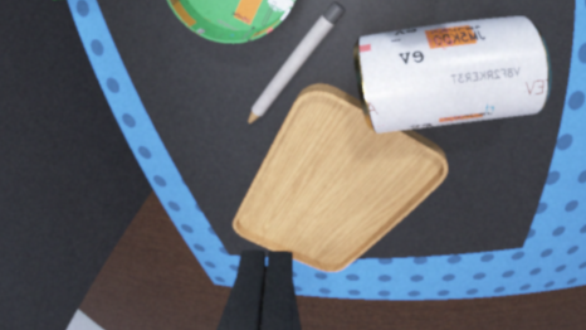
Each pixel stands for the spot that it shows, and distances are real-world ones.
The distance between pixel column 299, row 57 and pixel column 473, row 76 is 0.125 m.
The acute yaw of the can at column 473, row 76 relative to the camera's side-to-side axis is 18°.
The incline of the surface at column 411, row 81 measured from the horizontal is 22°.
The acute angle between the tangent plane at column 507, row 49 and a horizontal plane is 43°.
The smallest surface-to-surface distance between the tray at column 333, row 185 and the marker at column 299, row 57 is 0.014 m.
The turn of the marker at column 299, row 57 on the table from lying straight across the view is 56°.
